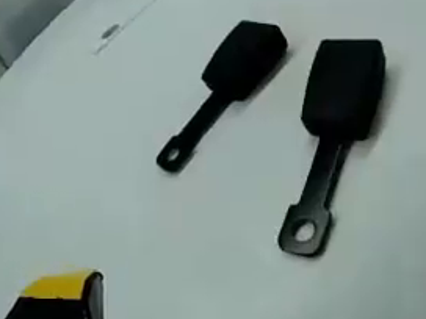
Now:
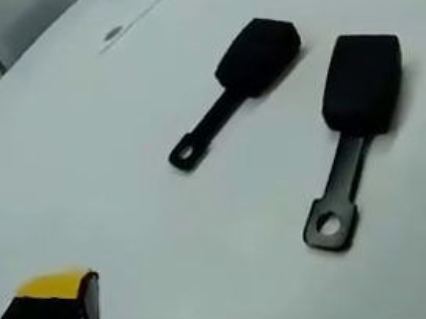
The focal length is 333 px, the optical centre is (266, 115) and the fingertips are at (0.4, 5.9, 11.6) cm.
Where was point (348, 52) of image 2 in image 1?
[330, 57]
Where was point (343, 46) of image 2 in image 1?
[326, 51]
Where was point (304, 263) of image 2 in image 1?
[279, 269]
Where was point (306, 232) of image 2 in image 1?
[281, 238]
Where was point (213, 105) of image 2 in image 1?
[200, 108]
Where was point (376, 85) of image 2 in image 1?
[355, 91]
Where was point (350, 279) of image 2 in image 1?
[324, 285]
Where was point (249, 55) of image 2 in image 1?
[236, 58]
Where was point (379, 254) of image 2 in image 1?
[354, 261]
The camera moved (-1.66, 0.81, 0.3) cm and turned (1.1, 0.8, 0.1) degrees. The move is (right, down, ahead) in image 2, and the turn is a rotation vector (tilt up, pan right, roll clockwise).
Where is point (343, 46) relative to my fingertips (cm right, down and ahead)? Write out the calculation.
Match in image 1: (326, 51)
Lens distortion: too large to triangulate
Estimated depth ~ 23.5 cm
Right of the camera ~ 5.6 cm
Down from the camera ~ -5.1 cm
Offset = (right, down, depth) - fingertips = (5.6, -5.1, 23.5) - (0.4, 5.9, 11.6) = (5.2, -11.0, 11.9) cm
Would closing now pinch that exact spot? no
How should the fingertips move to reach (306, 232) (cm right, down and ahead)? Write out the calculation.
Match in image 1: (281, 238)
Lens distortion: small
Without the rotation = (281, 238) rotated by (-1.1, -0.8, -0.1) degrees = (277, 245)
Disparity in x = 277 - 306 = -29 px
Pixels from centre = 277 - 266 = 11 px
Depth = (focal length * move right - pixels from centre * move ahead) / disparity = (333 * (-1.66) - 11 * 0.3) / (-29) = (-552.78 - 3.3) / (-29) = -556.08 / (-29) = 19.2 cm
Right of the camera ~ 2.4 cm
Down from the camera ~ 7.1 cm
Offset = (right, down, depth) - fingertips = (2.4, 7.1, 19.2) - (0.4, 5.9, 11.6) = (2.0, 1.2, 7.6) cm
Would closing now pinch that exact spot? no
